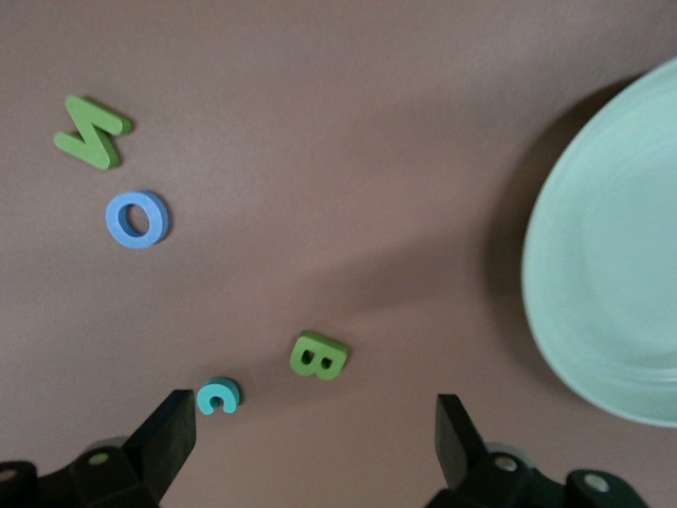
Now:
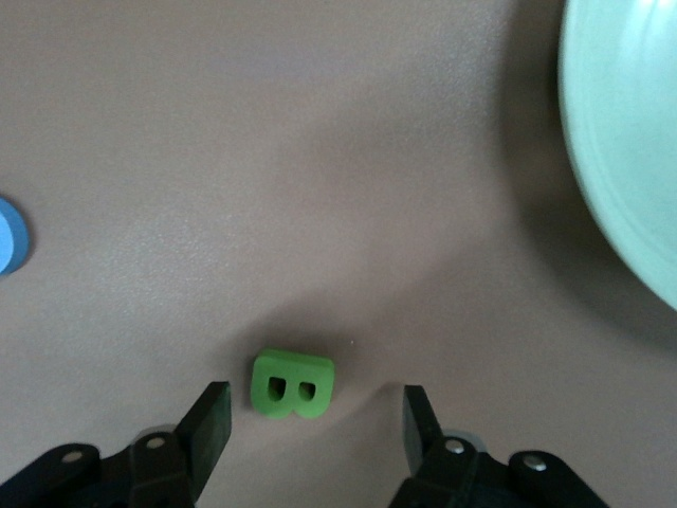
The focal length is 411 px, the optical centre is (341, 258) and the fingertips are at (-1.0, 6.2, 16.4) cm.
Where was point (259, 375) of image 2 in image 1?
[299, 347]
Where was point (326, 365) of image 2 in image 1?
[342, 350]
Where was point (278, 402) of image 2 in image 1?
[306, 366]
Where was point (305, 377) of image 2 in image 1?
[327, 355]
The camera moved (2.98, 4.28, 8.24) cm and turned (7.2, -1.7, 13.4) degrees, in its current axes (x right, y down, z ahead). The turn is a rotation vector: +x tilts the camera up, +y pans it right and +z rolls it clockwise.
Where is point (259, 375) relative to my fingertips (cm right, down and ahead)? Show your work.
In image 1: (299, 347)
Lens distortion: small
With the camera's turn undone = (299, 347) rotated by (-7.2, 1.7, -13.4) degrees = (339, 408)
Disparity in x = 339 - 259 = 80 px
Pixels from centre = 339 - 341 = -2 px
Depth = (focal length * move right - pixels from centre * move ahead) / disparity = (411 * 2.98 - (-2) * 8.24) / 80 = (1224.78 - (-16.48)) / 80 = 1241.26 / 80 = 15.5 cm
Right of the camera = (x - centre x) * depth / focal length = (259 - 341) * 15.5 / 411 = -3.1 cm
Down from the camera = (y - centre y) * depth / focal length = (375 - 258) * 15.5 / 411 = 4.4 cm
Offset = (right, down, depth) - fingertips = (-3.1, 4.4, 15.5) - (-1.0, 6.2, 16.4) = (-2.1, -1.8, -0.9) cm
Is that point where the fingertips would close? no
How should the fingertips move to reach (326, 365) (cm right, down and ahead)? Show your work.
In image 1: (342, 350)
Lens distortion: small
With the camera's turn undone = (342, 350) rotated by (-7.2, 1.7, -13.4) degrees = (383, 401)
Disparity in x = 383 - 326 = 57 px
Pixels from centre = 383 - 341 = 42 px
Depth = (focal length * move right - pixels from centre * move ahead) / disparity = (411 * 2.98 - 42 * 8.24) / 57 = (1224.78 - 346.08) / 57 = 878.7 / 57 = 15.4 cm
Right of the camera = (x - centre x) * depth / focal length = (326 - 341) * 15.4 / 411 = -0.6 cm
Down from the camera = (y - centre y) * depth / focal length = (365 - 258) * 15.4 / 411 = 4.0 cm
Offset = (right, down, depth) - fingertips = (-0.6, 4.0, 15.4) - (-1.0, 6.2, 16.4) = (0.4, -2.2, -1.0) cm
Is that point where the fingertips would close? no
